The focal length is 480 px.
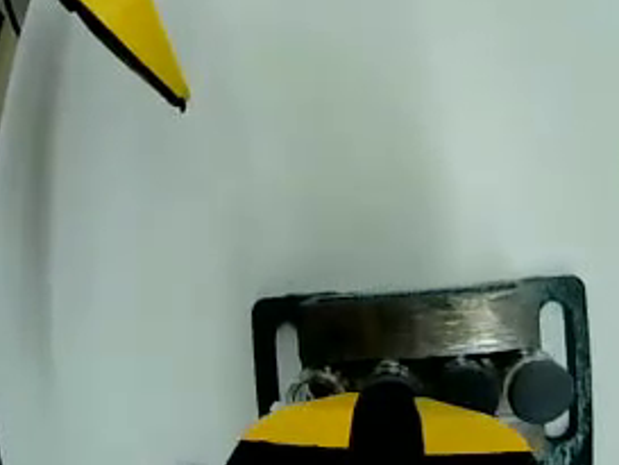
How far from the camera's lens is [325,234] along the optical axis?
0.21 m

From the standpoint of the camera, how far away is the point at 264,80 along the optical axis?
0.735 feet

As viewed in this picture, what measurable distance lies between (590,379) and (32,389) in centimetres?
28.2

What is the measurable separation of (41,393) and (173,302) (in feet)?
0.35

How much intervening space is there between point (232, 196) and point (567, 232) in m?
0.15

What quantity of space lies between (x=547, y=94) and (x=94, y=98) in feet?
0.78

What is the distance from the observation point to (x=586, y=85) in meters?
0.19

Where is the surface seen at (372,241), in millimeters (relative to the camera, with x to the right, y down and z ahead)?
(27, 4, 202)

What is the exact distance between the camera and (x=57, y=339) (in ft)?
0.76

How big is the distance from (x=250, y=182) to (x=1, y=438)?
23.1 cm

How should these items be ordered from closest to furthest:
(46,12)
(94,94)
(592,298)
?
(592,298), (94,94), (46,12)

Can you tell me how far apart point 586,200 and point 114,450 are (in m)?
0.26

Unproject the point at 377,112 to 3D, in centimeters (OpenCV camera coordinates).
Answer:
(3.0, -5.4, 21.0)

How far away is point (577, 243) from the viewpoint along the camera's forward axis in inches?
7.17

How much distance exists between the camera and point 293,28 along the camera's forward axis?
0.23 meters

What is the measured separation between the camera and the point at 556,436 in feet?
0.56

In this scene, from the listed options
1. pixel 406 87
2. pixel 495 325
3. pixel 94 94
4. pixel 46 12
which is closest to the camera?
pixel 495 325

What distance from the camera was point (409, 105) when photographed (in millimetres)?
207

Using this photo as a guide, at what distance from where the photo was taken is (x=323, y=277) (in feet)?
0.67

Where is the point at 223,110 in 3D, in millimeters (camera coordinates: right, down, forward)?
(-43, -58, 227)

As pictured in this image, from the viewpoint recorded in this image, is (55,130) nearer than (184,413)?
No

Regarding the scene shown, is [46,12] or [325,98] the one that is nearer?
[325,98]
